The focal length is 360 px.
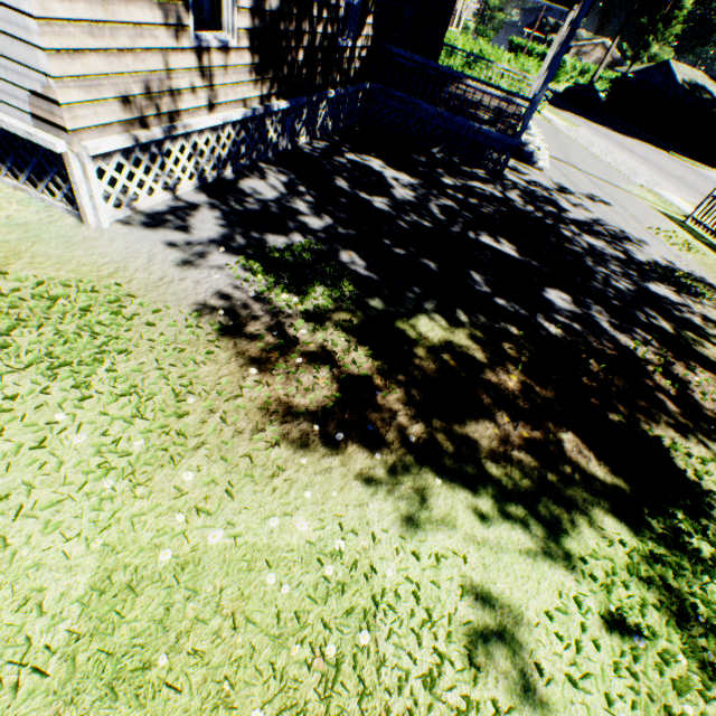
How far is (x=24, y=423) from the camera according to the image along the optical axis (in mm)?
2932

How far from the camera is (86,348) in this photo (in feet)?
11.8

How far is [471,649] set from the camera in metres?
2.65

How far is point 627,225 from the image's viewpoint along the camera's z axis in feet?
37.7

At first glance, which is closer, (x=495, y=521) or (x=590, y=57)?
(x=495, y=521)

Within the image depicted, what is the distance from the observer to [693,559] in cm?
362

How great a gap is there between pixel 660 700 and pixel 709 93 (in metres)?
64.6

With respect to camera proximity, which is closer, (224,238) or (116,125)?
(116,125)

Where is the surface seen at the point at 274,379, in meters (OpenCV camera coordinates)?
(-0.91, 0.24, 3.92)

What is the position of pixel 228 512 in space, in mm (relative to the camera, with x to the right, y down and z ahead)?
(-1050, 1260, 2910)

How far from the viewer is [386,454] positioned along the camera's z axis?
3.64 metres

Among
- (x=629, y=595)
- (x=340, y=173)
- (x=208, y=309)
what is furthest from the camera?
(x=340, y=173)

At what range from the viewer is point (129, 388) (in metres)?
3.37

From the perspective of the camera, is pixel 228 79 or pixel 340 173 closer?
pixel 228 79

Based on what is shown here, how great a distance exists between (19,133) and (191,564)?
202 inches

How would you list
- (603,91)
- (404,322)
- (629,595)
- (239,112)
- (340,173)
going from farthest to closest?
1. (603,91)
2. (340,173)
3. (239,112)
4. (404,322)
5. (629,595)

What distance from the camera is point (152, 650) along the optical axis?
2.25 m

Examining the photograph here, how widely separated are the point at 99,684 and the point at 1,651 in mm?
600

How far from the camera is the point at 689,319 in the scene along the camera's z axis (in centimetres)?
776

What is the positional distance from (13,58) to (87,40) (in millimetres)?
738

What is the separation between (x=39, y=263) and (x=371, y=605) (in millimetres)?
5085

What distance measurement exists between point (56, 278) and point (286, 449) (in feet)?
11.1

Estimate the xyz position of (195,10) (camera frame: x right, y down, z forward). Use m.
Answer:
(-5.28, -11.27, 11.62)
